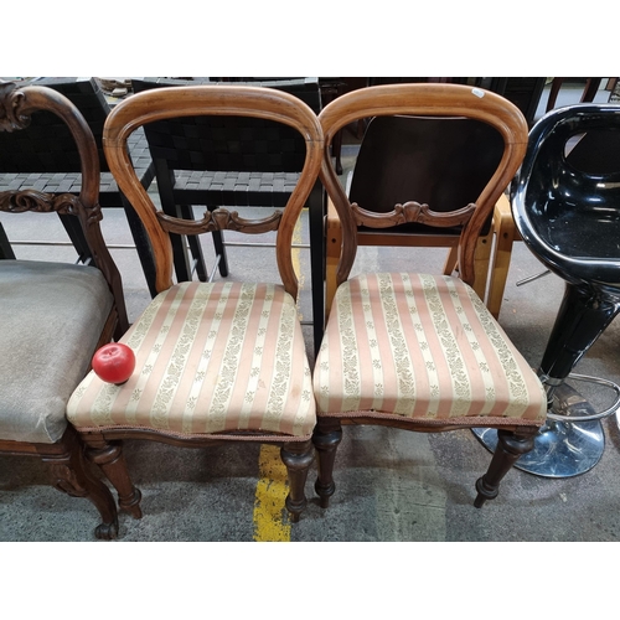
camera to the red apple located at (114,362) distance pls
96 centimetres
Estimate depth: the chair seat located at (208,366).
103 centimetres
which of the spot at pixel (119,423) and the spot at pixel (438,195) does the camera see from farther away
the spot at pixel (438,195)
What distance is the spot at pixel (62,473) from the camera at?
103 centimetres
distance from camera to the spot at pixel (474,104)?
104 centimetres
How much distance lies between the red apple located at (114,362) and the spot at pixel (62,473), point to point?
25 centimetres
